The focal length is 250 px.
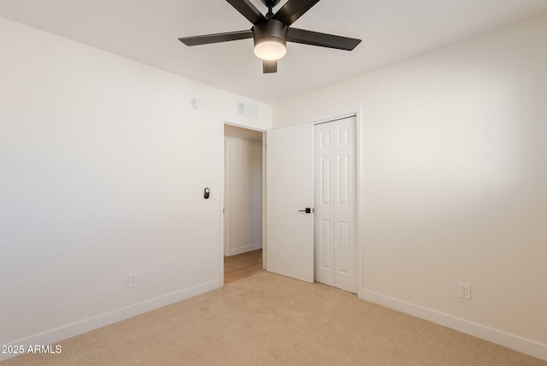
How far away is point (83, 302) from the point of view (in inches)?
82.2

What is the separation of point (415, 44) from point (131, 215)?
3.03m

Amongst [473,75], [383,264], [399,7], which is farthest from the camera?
[383,264]

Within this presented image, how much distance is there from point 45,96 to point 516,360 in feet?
13.1

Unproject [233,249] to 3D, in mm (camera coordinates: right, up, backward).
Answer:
(-742, -1236, -4609)

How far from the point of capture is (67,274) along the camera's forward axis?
2023 millimetres

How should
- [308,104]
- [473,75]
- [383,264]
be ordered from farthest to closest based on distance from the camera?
[308,104] > [383,264] > [473,75]

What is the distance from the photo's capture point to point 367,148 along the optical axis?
8.89 ft

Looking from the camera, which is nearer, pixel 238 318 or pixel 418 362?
pixel 418 362

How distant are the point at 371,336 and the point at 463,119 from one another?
6.47 feet

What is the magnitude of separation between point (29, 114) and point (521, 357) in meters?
4.05

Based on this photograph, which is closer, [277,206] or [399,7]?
[399,7]

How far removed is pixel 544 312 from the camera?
1.75m

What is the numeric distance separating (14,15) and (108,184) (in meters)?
1.35

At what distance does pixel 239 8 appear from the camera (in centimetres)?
133

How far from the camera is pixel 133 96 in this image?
2.40 metres

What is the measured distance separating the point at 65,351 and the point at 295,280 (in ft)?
7.60

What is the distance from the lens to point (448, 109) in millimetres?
2180

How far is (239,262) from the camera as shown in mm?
4102

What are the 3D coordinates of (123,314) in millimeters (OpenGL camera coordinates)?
(-1388, -1214, -2285)

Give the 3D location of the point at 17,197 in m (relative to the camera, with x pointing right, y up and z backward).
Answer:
(-1.90, -0.11, -1.83)

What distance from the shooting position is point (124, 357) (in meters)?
1.77

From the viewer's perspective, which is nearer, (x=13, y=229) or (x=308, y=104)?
(x=13, y=229)
